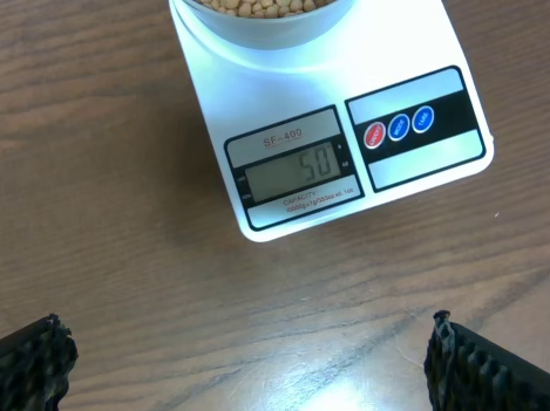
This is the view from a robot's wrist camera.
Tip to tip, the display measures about 5.1 centimeters.
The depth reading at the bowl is 18.2 centimeters.
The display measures 2.0 centimeters across.
